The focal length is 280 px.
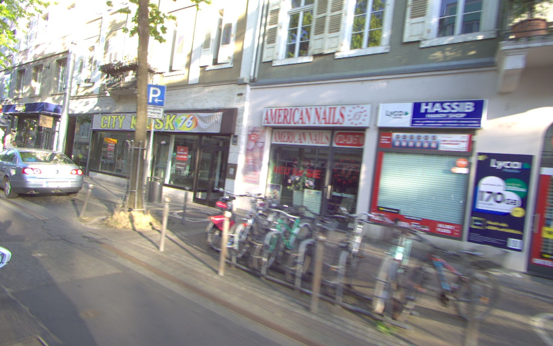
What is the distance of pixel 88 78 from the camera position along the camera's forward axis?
17271 millimetres

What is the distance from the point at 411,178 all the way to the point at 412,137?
993 millimetres

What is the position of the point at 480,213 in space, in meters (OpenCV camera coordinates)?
(4.57, 0.70, 6.40)

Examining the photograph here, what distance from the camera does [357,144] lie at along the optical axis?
8.32m

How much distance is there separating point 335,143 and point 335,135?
0.23 meters

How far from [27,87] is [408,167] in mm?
28210

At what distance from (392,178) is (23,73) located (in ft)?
101

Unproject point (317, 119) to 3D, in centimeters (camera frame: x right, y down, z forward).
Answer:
(119, -177, 854)

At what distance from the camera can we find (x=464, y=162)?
6660mm

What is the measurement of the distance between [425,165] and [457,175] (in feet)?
2.36

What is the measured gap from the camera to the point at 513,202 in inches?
241

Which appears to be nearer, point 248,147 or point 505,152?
point 505,152

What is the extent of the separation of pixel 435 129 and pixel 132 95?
13.3m

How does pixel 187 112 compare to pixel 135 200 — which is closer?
pixel 135 200

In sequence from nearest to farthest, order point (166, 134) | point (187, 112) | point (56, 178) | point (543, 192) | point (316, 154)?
point (543, 192), point (56, 178), point (187, 112), point (166, 134), point (316, 154)

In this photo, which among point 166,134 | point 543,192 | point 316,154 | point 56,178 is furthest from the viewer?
point 316,154

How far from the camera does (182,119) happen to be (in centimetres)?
1162

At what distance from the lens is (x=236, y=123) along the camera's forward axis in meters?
10.2

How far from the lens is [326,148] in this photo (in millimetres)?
8825

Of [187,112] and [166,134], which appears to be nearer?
[187,112]

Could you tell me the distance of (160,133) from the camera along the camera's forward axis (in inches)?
498

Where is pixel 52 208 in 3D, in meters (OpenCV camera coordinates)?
(-5.98, 0.71, 7.53)

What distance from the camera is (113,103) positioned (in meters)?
14.9
